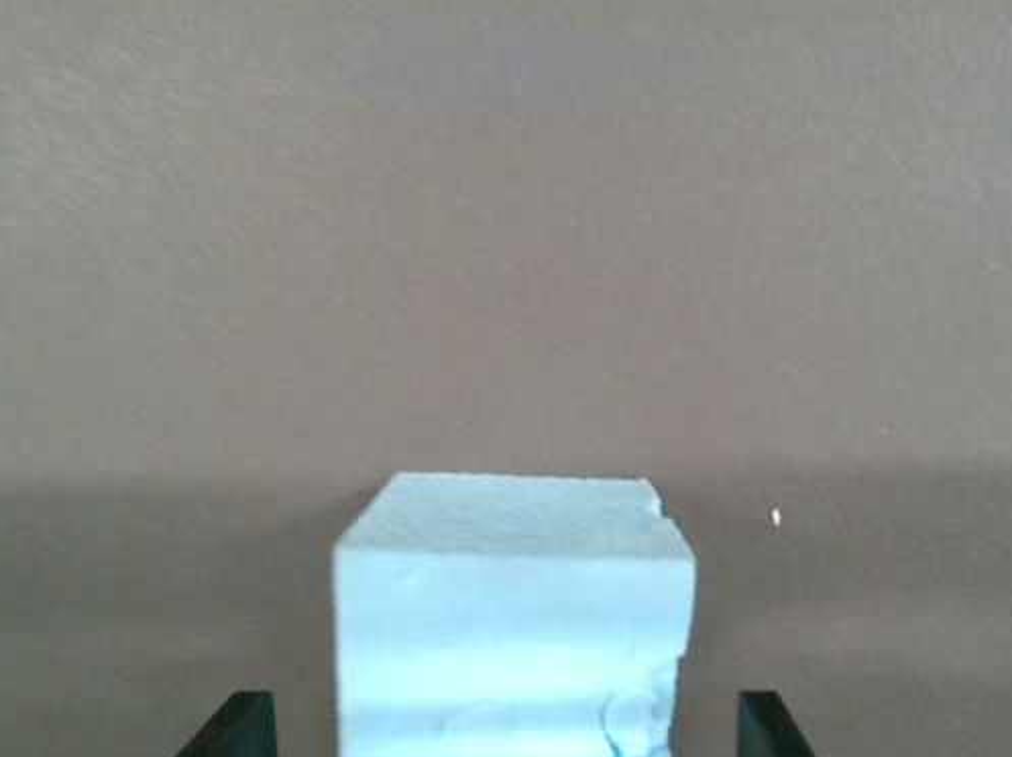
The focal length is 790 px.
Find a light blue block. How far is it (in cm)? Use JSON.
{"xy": [512, 611], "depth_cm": 12.7}
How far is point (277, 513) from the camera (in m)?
0.181
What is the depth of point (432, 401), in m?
0.178
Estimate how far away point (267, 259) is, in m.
0.173
